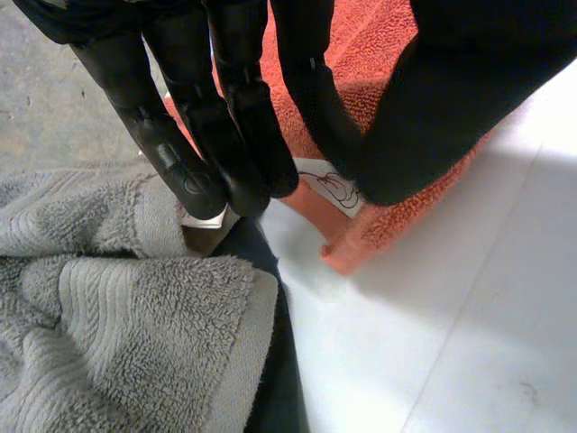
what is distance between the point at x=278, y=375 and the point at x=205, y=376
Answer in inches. about 1.3 in
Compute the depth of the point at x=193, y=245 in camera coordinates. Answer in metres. about 0.168 m
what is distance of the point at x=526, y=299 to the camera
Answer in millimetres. about 114 mm
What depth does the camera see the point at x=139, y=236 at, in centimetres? about 15.5 cm
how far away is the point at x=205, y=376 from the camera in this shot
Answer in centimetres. about 15.0 cm
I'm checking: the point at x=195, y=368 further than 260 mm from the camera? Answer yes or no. no
